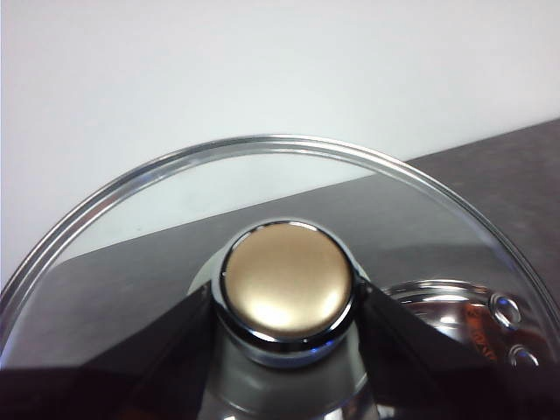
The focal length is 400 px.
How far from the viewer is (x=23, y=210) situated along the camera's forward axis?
723 millimetres

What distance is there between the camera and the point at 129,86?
0.660 meters

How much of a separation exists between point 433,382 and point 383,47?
0.757 meters

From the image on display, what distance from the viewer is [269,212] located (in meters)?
0.822

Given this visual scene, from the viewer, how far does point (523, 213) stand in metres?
0.684

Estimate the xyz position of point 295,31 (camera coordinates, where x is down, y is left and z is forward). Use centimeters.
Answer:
(-30.8, -1.5, 68.3)

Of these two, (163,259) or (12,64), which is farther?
(163,259)

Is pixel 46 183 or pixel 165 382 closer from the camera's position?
pixel 165 382

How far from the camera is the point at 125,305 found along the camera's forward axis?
668 mm

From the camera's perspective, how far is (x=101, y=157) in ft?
2.323

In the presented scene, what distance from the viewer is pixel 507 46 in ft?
2.628

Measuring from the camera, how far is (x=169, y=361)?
0.087m

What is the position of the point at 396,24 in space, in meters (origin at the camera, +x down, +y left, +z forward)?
(-0.337, -0.199, 0.721)

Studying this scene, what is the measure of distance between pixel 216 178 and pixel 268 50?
0.259m

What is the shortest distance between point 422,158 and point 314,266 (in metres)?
0.846

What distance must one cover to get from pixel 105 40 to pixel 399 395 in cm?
67.9

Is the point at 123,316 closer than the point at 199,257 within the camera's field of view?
Yes
